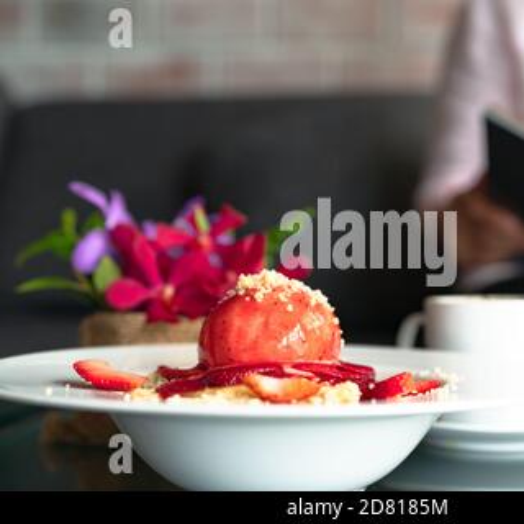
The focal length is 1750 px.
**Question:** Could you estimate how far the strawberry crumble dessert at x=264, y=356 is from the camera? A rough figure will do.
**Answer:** I'd say 82 cm.

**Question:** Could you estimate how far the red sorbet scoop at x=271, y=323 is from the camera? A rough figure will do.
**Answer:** I'd say 83 cm.

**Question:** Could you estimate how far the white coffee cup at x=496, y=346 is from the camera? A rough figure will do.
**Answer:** I'd say 100 cm.

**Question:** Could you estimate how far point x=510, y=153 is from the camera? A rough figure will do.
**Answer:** I'd say 132 cm.

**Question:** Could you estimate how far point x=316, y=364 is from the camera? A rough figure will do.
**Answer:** I'd say 83 cm.

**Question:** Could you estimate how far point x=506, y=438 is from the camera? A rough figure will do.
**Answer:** I'd say 96 cm.

